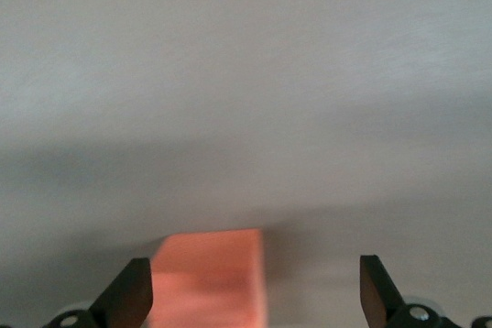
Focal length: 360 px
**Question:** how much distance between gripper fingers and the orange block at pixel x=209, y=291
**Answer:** 35 millimeters.

